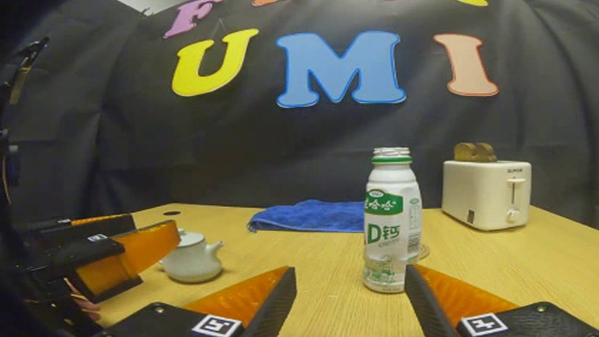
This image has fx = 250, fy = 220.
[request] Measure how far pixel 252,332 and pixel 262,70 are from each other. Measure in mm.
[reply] 771
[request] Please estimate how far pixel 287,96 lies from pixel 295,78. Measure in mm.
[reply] 70
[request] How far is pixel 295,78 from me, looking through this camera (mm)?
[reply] 684
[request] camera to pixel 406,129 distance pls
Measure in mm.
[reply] 625
